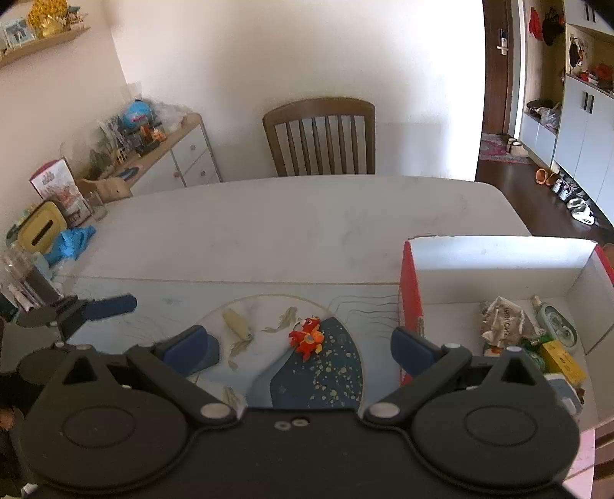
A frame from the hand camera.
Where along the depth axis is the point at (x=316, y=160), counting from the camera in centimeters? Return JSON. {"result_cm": 120.7}
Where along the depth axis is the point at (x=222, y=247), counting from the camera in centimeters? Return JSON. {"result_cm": 49.0}
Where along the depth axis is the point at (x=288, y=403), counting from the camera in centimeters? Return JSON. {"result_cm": 28.2}
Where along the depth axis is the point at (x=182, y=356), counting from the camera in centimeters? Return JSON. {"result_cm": 9.9}
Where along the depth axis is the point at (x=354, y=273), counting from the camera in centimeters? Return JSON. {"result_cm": 39.8}
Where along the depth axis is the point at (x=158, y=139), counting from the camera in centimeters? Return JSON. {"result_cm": 100.0}
